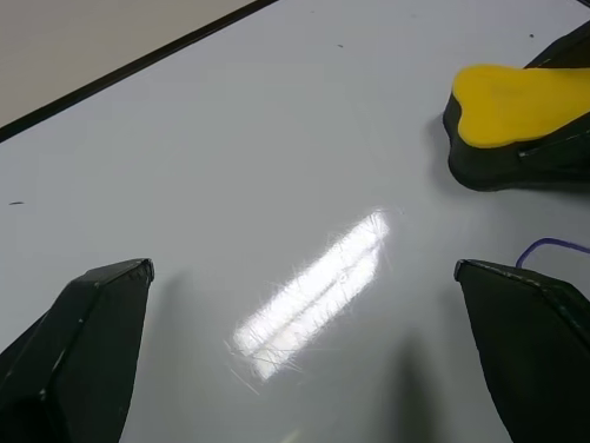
Distance, the eraser at (534, 99) to the short curved purple stroke at (567, 244) in centimeters? No need to be exact. Say it as you would aloud.

Five centimetres

I want to know how far the eraser at (534, 99) is from the camera. (Unit: centimeters) No need to be exact. Say it as you would aloud.

Fifteen centimetres

Quick one: depth of the short curved purple stroke at (567, 244) in centimeters? No need to be exact. Say it as you would aloud.

Fifteen centimetres

What is the depth value of the surface at (6, 262) in centimeters? No need to be exact. Say it as you would aloud.

Twelve centimetres

Between the surface at (355, 153) and the surface at (385, 424), which is nearer the lens?

The surface at (385, 424)

More than 3 centimetres between the camera and the surface at (509, 348)?

Yep

What's the camera depth reading for the surface at (115, 205) in centimeters? No need to be exact. Say it as you would aloud.

Thirteen centimetres

